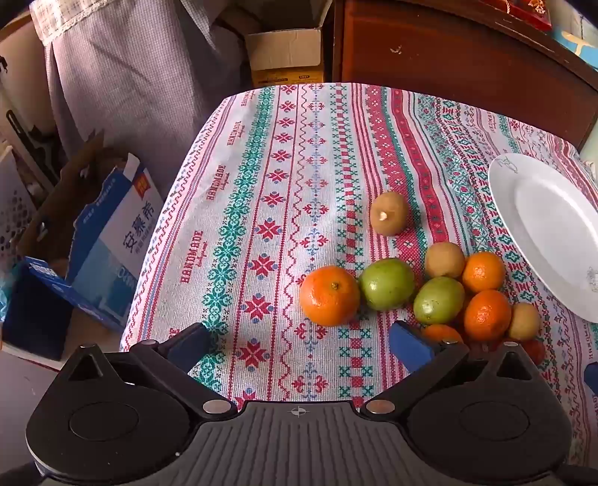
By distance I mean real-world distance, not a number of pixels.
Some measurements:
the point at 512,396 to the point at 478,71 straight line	37.9 centimetres
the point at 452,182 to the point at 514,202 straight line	6.8 centimetres
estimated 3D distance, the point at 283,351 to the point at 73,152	55.1 centimetres
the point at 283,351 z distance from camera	15.0 centimetres
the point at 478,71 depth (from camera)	24.4 centimetres
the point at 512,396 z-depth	5.3 centimetres
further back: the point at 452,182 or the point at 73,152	The point at 73,152
